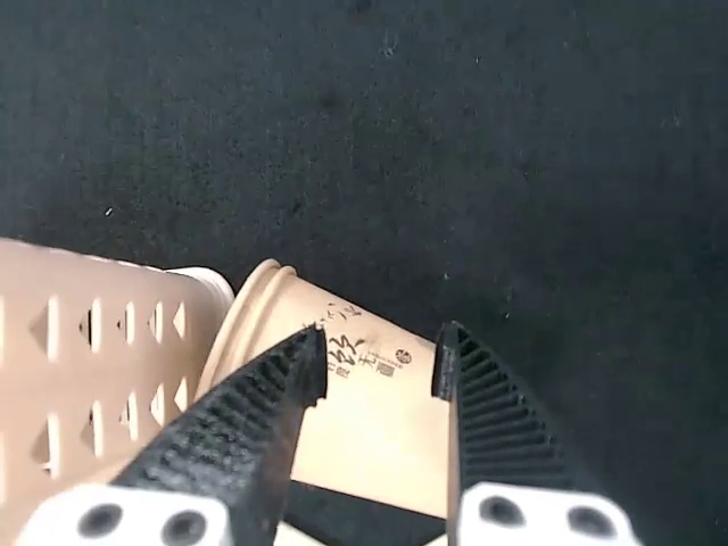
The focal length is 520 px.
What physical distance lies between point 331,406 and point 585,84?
0.511ft

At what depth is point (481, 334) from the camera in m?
0.206

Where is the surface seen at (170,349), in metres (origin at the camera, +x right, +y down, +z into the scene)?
(-0.061, 0.027, 0.169)

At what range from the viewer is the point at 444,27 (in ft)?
0.695

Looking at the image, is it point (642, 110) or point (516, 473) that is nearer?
point (516, 473)

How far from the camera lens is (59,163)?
23.9 cm

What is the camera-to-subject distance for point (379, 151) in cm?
21.5

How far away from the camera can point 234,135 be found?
0.739 ft

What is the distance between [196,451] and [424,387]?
9.2 cm

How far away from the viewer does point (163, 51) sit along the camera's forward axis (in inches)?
9.12

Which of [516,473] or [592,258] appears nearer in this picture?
[516,473]

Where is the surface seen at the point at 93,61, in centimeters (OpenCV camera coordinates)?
(-12.0, -9.4, 23.7)

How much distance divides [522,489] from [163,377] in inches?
4.75

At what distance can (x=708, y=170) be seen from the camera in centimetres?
19.5

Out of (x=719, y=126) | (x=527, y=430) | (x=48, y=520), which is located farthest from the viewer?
(x=719, y=126)

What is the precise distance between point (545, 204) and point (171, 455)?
0.166 meters

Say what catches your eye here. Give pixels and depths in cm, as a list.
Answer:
- paper cup (364, 421): 16.3 cm

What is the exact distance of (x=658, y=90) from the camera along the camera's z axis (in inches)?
7.79
